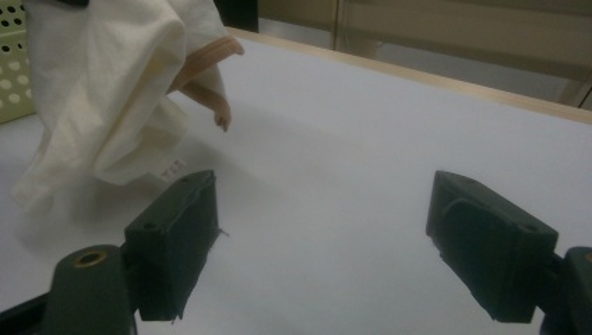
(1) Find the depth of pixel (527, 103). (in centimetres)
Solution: Around 39.9 cm.
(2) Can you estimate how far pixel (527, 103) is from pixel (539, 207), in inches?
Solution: Estimated: 9.7 in.
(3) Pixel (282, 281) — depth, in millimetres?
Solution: The camera is 176 mm from pixel (282, 281).
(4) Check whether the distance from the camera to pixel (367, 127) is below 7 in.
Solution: no
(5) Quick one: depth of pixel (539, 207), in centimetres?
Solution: Roughly 22.2 cm.
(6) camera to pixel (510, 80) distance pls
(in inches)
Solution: The camera is 57.0 in from pixel (510, 80).
